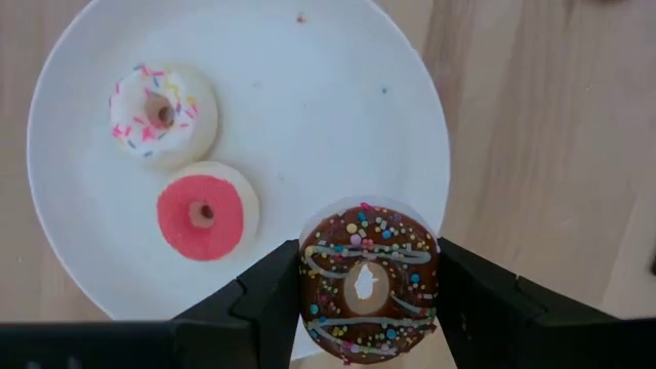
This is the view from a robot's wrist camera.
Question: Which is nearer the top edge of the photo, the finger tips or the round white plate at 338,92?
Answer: the round white plate at 338,92

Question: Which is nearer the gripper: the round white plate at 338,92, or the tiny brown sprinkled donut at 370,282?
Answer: tiny brown sprinkled donut

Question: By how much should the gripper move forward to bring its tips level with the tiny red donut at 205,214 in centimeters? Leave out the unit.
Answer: 5.3

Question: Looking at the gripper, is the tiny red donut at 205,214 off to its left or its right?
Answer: left

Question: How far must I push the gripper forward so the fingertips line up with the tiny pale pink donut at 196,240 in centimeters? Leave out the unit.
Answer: 4.5

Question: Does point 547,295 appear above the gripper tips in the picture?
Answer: no

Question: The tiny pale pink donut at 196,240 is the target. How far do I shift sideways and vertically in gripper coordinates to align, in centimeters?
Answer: left by 7.5 / down by 2.3

